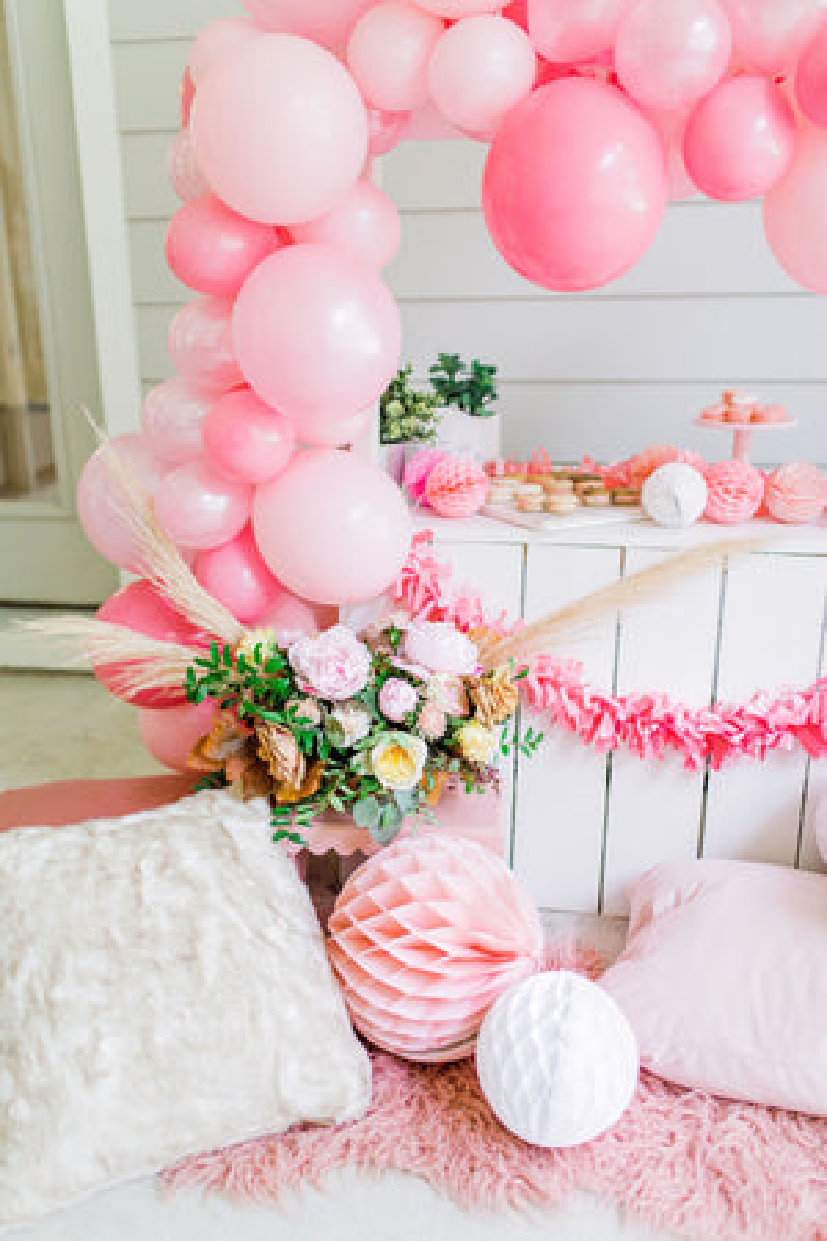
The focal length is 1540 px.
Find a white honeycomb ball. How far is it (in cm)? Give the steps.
Location: (558, 1060)
Edge pixels: (544, 974), (569, 1145)
Span in pixels = √((569 − 544)² + (1145 − 974)²) = 173 px
Actual span ≈ 20.4 cm
Distance = focal length × actual span ÷ span in pixels = 1540 × 20.4 ÷ 173 = 181.6 cm
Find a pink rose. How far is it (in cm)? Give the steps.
Location: (332, 663)
Edge pixels: (290, 652), (368, 674)
Span in pixels = √((368 − 290)² + (674 − 652)²) = 81 px
Actual span ≈ 10.4 cm
Distance = focal length × actual span ÷ span in pixels = 1540 × 10.4 ÷ 81 = 197.7 cm
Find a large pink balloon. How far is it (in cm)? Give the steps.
Location: (574, 186)
Edge pixels: (563, 288), (585, 78)
Span in pixels = √((585 − 563)² + (288 − 78)²) = 211 px
Actual span ≈ 25.4 cm
Distance = focal length × actual span ÷ span in pixels = 1540 × 25.4 ÷ 211 = 185.4 cm
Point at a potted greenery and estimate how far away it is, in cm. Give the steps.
Location: (406, 420)
Edge pixels: (398, 481), (412, 368)
Span in pixels = √((412 − 398)² + (481 − 368)²) = 114 px
Actual span ≈ 17.7 cm
Distance = focal length × actual span ÷ span in pixels = 1540 × 17.7 ÷ 114 = 239.1 cm
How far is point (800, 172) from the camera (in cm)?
190.3
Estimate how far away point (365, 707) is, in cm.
203.5
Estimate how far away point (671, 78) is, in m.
1.835
